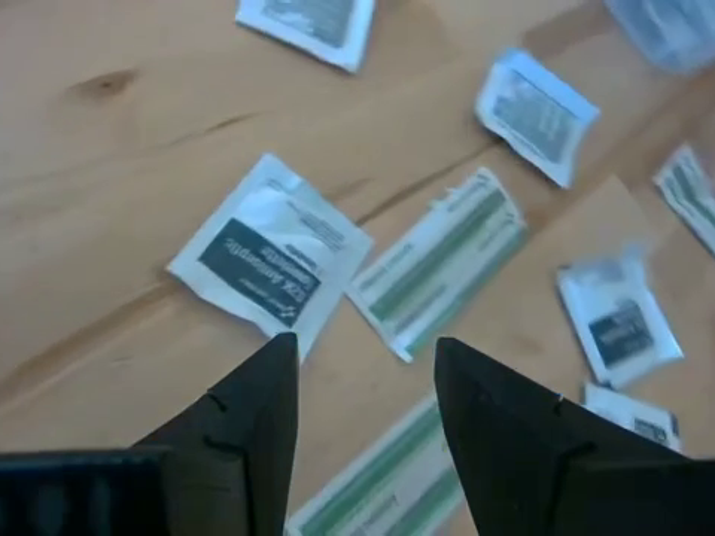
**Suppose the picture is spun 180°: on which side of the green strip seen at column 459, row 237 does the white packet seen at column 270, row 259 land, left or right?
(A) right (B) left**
(A) right

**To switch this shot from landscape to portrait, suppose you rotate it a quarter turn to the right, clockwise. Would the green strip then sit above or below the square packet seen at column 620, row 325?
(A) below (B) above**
(B) above

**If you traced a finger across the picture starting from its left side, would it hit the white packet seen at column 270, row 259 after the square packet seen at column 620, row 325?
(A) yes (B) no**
(B) no

